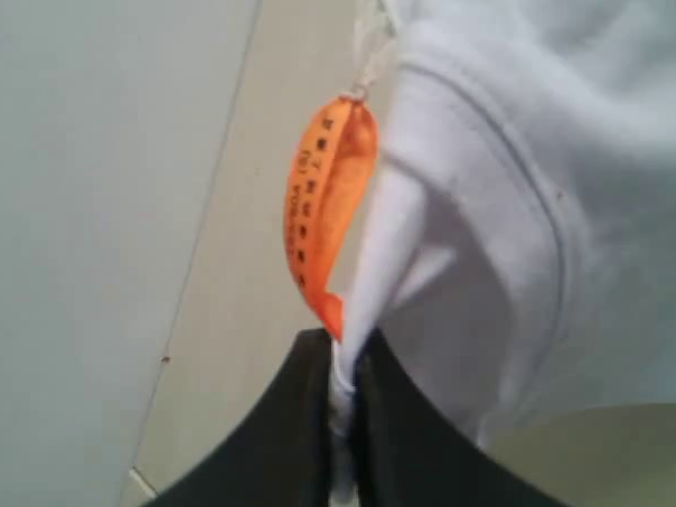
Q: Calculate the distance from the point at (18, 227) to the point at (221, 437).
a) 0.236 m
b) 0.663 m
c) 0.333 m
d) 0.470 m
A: a) 0.236 m
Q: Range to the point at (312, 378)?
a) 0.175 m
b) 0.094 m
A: b) 0.094 m
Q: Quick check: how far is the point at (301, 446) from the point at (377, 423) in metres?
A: 0.012 m
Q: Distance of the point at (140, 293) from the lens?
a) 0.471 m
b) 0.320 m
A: a) 0.471 m
